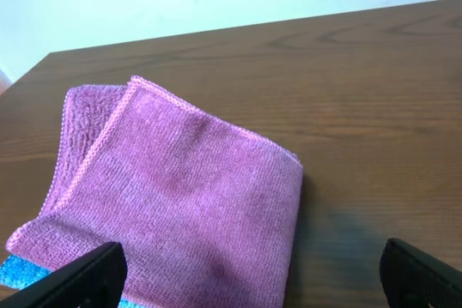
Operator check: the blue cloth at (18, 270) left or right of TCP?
left
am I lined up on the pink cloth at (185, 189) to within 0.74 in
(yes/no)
no
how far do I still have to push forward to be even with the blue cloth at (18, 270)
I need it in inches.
roughly 2.0 in
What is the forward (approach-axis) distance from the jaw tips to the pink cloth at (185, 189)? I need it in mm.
roughly 76 mm
